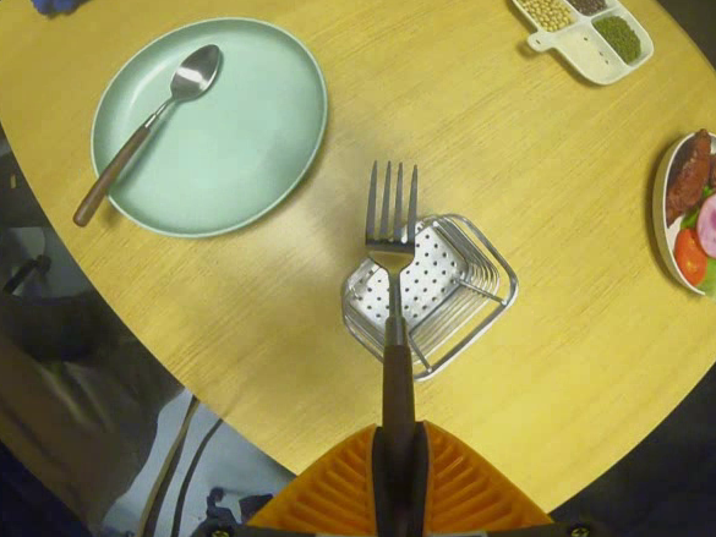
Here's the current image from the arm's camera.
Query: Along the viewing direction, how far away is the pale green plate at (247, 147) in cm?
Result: 30.2 centimetres
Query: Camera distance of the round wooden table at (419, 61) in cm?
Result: 30.6 centimetres
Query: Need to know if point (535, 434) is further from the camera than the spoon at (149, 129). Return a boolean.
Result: True
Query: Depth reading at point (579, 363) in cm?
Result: 33.3 centimetres
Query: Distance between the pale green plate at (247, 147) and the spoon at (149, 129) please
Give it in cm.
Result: 8.8 centimetres
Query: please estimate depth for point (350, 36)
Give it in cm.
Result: 30.1 centimetres
